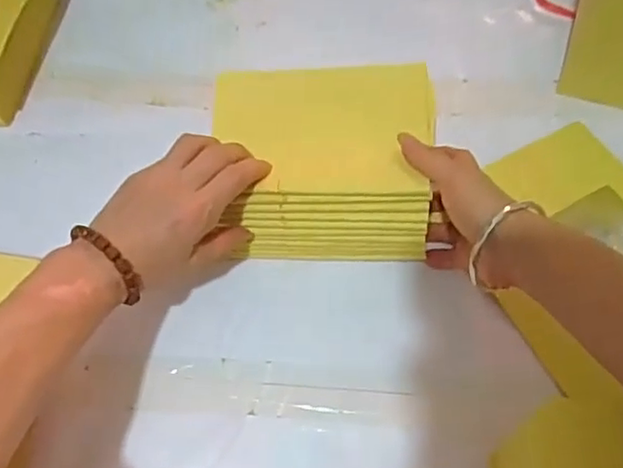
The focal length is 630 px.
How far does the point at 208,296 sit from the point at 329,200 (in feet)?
0.43

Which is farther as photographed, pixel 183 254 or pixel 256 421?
pixel 256 421

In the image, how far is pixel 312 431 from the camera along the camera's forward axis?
44.5 centimetres

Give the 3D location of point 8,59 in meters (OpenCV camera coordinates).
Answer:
(-0.275, -0.158, 0.568)

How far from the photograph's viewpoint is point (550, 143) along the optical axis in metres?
0.53

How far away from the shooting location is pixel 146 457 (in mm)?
438

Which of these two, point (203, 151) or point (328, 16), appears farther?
point (328, 16)

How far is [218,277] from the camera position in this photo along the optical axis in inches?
19.56

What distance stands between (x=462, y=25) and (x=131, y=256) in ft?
1.29

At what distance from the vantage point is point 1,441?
11.62 inches

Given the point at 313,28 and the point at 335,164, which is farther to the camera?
the point at 313,28

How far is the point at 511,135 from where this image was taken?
0.54 meters

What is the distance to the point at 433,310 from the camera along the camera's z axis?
1.553ft

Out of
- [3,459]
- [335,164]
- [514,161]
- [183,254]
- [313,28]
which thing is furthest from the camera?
[313,28]

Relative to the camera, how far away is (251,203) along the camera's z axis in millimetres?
445

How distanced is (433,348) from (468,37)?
304 millimetres

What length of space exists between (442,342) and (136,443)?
0.23 m

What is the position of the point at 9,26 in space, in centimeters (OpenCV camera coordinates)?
(-27.3, -18.8, 56.8)

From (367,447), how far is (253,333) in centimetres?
11.7

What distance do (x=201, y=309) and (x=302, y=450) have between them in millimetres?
130

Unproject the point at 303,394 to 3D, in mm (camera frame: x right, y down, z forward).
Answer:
(-6, 117, 456)

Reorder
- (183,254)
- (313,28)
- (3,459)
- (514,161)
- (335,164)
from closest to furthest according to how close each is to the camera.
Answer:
(3,459)
(183,254)
(335,164)
(514,161)
(313,28)

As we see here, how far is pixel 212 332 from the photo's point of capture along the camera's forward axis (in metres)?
0.47
